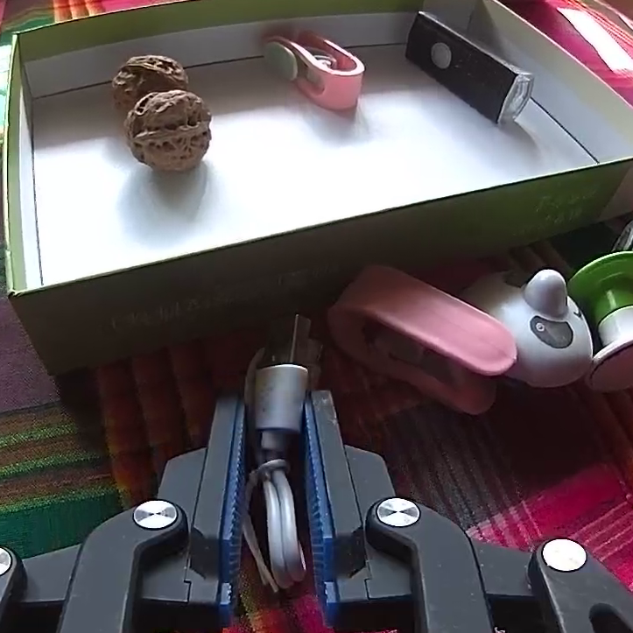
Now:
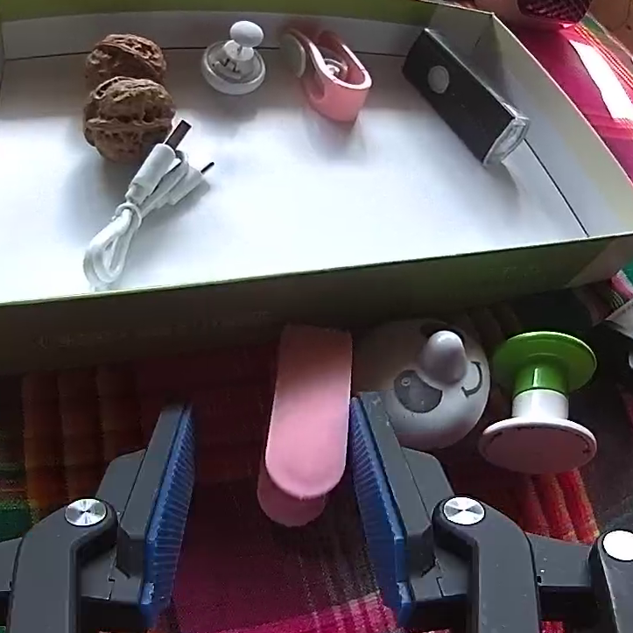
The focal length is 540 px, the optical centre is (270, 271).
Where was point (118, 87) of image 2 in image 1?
[157, 99]
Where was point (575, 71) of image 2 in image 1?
[568, 34]
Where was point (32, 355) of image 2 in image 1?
[106, 340]
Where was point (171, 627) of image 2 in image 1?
[277, 589]
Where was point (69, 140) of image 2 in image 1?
[110, 157]
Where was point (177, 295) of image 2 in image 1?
[240, 252]
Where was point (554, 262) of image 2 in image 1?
[582, 191]
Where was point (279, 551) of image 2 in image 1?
hidden
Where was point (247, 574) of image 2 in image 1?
hidden
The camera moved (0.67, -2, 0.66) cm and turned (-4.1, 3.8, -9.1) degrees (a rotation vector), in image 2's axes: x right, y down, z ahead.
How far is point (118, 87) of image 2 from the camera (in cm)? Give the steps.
Match in image 1: (157, 99)
Lens distortion: too large to triangulate
Estimated depth ≈ 15.9 cm
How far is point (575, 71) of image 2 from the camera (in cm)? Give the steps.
Match in image 1: (568, 34)
Lens distortion: too large to triangulate
Estimated depth ≈ 32.3 cm
